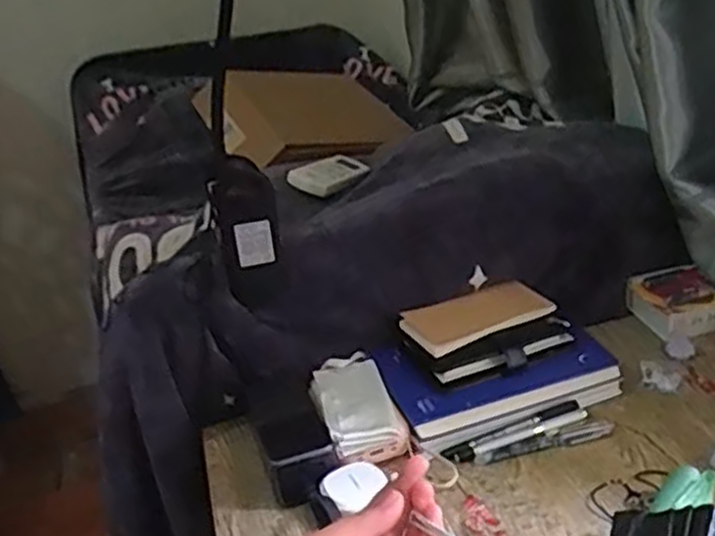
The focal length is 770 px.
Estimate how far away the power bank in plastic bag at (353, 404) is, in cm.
68.2
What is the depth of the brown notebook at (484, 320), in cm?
73.7
